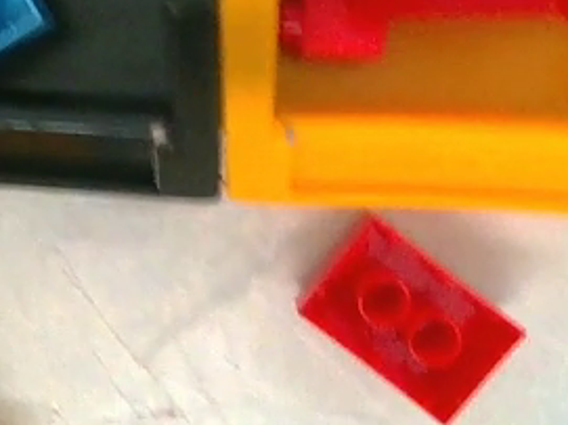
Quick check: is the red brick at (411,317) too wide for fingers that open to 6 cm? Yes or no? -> no
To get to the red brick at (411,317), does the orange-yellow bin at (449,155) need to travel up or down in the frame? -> down
